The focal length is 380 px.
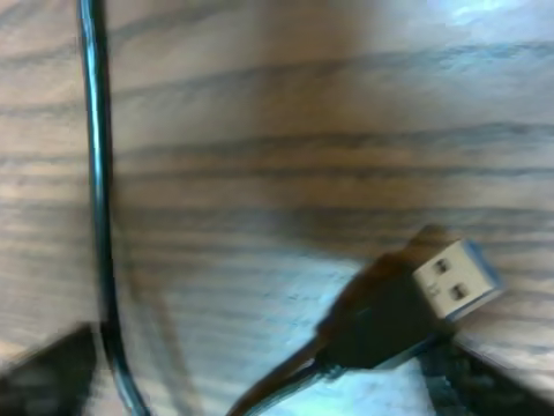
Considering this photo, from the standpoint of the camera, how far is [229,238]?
0.094 m

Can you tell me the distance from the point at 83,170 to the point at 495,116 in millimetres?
95

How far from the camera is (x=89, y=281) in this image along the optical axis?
4.13 inches

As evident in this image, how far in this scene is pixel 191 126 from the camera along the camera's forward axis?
8.5 centimetres

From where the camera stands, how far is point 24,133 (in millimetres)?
91

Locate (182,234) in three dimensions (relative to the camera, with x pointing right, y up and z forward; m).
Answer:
(-0.024, -0.007, 0.096)

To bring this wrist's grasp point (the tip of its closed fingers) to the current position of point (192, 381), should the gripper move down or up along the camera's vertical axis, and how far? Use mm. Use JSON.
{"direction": "down", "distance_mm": 19}

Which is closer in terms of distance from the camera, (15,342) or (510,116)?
(510,116)

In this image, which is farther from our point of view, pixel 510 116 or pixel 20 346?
pixel 20 346

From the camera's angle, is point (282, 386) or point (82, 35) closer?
point (82, 35)

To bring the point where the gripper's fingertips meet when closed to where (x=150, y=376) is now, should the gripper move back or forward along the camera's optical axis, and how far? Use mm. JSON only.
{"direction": "forward", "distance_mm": 20}

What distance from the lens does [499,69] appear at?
7.4 centimetres

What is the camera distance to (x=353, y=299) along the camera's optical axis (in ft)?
0.313

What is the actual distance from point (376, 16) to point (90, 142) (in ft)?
0.230

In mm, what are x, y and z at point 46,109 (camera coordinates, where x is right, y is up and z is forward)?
(-56, 24, 88)

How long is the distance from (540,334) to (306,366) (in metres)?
0.059

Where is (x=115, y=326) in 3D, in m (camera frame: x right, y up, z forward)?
(-0.048, -0.035, 0.109)

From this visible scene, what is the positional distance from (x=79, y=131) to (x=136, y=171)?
0.056ft

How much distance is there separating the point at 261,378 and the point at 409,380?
41mm

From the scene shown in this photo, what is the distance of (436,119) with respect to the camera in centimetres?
7.8

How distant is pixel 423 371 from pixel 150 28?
0.322 feet

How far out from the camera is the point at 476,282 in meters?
0.076

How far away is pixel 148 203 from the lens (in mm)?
94

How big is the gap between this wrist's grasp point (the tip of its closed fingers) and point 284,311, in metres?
0.010

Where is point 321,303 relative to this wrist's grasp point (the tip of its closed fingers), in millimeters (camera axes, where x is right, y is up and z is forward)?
(16, 10, 2)
